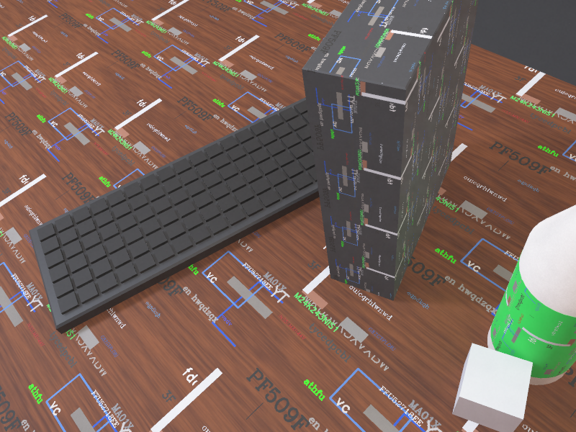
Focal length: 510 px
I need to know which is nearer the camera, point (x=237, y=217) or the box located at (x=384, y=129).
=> the box located at (x=384, y=129)
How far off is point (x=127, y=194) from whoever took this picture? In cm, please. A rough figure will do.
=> 53 cm
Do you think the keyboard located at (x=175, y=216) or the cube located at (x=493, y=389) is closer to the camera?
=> the cube
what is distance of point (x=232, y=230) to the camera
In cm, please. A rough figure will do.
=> 49 cm
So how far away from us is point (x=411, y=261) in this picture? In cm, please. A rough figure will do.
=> 46 cm
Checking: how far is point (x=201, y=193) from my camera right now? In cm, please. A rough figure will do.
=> 52 cm
